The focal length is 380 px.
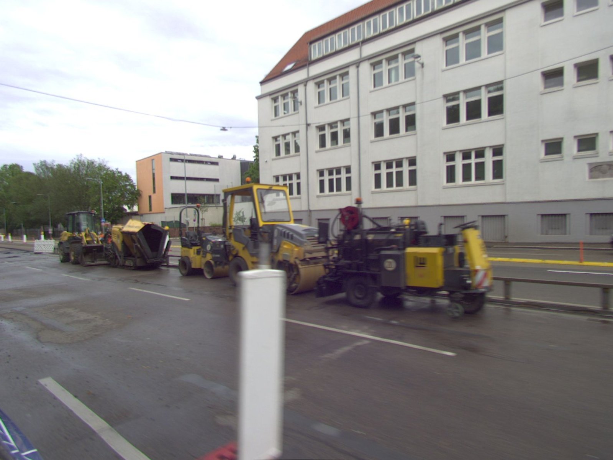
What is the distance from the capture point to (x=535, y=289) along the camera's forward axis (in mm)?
8487

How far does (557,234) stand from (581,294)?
52.9 feet

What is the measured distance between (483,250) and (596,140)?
19.7 metres

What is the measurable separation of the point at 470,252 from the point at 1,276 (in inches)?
612

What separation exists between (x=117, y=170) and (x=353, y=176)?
2239 inches

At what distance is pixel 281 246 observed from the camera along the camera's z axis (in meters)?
9.21

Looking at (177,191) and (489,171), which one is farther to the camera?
(177,191)

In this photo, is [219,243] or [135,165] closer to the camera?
[219,243]

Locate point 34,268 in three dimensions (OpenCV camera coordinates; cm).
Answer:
(-1216, 169, 1690)

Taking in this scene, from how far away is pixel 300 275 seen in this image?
8903mm

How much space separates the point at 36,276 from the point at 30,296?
5770mm

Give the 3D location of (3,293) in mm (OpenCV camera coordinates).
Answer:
(-7657, 1565, 9557)

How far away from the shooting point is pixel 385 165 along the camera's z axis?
29049 mm

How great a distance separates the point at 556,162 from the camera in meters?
21.4

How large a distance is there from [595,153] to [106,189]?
70.9 meters

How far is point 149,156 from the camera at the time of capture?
6930 centimetres

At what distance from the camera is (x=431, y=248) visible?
660 centimetres

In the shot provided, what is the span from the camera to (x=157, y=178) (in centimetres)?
6722

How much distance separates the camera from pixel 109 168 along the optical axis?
234 ft

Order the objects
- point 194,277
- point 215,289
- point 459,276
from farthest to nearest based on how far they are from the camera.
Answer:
1. point 194,277
2. point 215,289
3. point 459,276

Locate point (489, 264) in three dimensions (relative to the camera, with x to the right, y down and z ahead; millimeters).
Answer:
(3004, 548, 6337)

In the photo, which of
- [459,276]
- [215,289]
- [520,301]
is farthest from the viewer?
[215,289]
